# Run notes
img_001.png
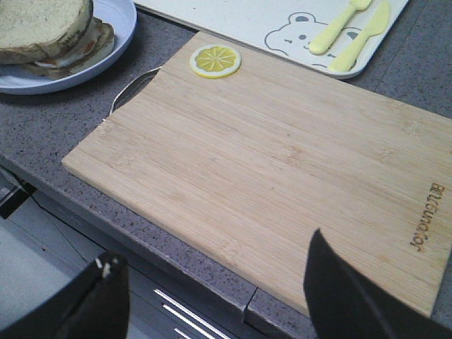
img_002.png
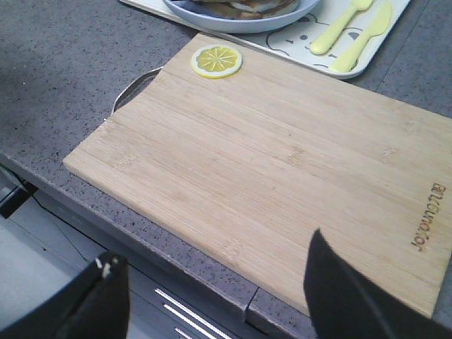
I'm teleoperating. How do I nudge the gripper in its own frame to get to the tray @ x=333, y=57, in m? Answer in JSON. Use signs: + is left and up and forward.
{"left_m": -0.144, "up_m": 0.043, "forward_m": 0.369}
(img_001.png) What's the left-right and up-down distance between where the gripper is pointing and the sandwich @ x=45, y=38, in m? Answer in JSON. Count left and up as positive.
{"left_m": 0.176, "up_m": 0.065}
